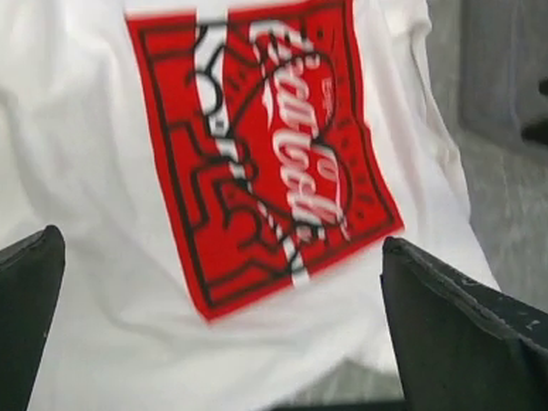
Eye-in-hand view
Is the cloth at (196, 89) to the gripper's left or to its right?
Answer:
left
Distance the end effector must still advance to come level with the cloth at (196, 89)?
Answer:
11.0 in
